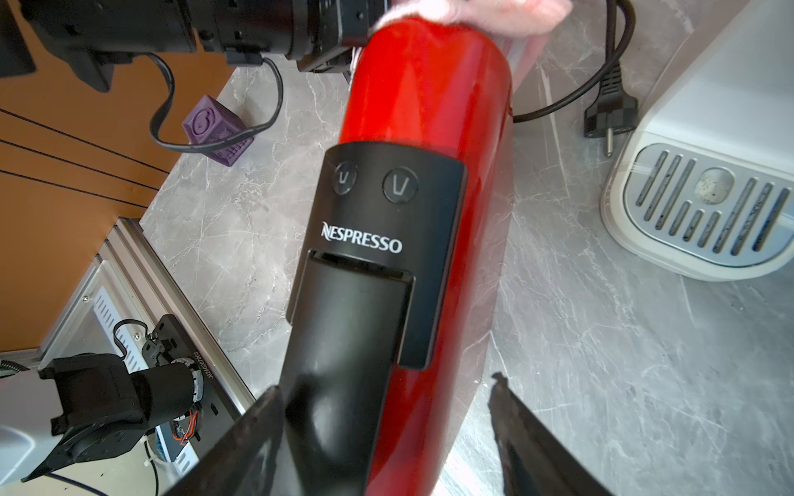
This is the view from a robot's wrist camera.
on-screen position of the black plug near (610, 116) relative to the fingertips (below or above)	above
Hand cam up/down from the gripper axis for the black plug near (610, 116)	up
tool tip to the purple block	41 centimetres
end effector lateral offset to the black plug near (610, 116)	right 19 centimetres
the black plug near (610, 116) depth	23 centimetres
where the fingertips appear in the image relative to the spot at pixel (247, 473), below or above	above
